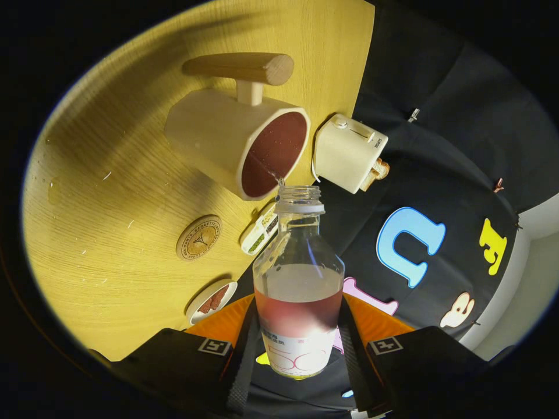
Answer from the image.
Pick the nearer of the wooden cup located at (236, 143) and the spot at pixel (381, 236). -> the wooden cup located at (236, 143)
Pick the nearer of the spot at pixel (353, 283) and the bottle located at (299, 280). -> the bottle located at (299, 280)
Pick the nearer of the spot at pixel (375, 250) and the spot at pixel (229, 173). -> the spot at pixel (229, 173)
Pick the nearer of the spot at pixel (366, 115) and the spot at pixel (431, 200). -> the spot at pixel (431, 200)
Please tell me the depth of the spot at pixel (459, 184) as seen from the camera. -> approximately 65.0 cm
